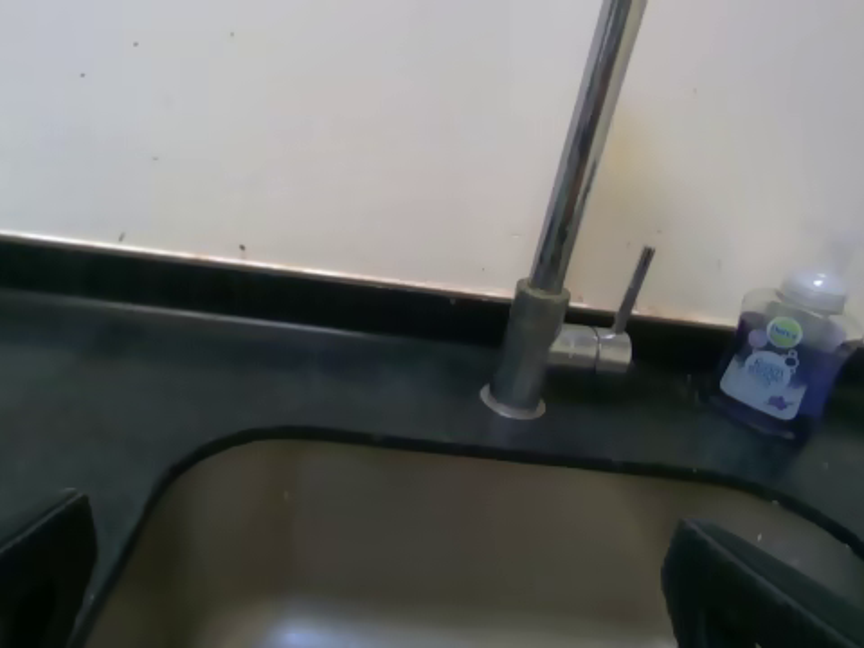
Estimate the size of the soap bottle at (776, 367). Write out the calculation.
Real size ≈ 12.5 cm
Edge pixels: (746, 422), (829, 274)
Apparent size = √((829 − 746)² + (422 − 274)²) = 170 px
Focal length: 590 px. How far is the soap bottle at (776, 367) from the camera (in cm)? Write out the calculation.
Distance from the camera = focal length × real size / apparent size = 590 × 12.5 / 170 = 43.4 cm
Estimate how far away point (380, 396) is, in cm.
43.1
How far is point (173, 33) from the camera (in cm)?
42.3
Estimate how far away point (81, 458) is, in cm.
33.7
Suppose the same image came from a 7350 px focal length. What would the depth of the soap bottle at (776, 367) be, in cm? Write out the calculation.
Distance from the camera = focal length × real size / apparent size = 7350 × 12.5 / 170 = 540.4 cm
